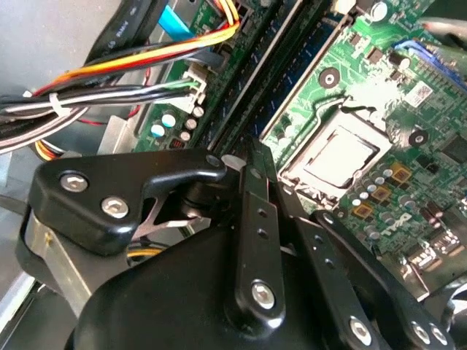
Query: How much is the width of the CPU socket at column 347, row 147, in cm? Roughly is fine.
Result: Best guess: 6 cm.
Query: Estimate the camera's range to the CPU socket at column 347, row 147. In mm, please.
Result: Its depth is about 182 mm.
